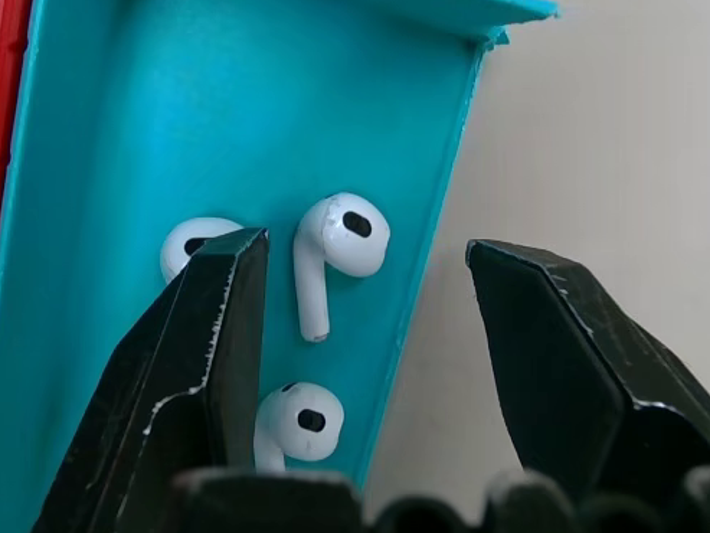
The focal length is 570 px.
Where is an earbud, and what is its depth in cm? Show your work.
Pixel: (301, 418)
Opposite edges: (298, 383), (298, 458)
Apparent span = 458 − 383 = 75 px
Actual span ≈ 1.4 cm
Depth = focal length × actual span ÷ apparent span = 570 × 1.4 ÷ 75 = 10.6 cm
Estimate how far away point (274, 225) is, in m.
0.12
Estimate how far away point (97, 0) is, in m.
0.09
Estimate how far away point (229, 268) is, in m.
0.09
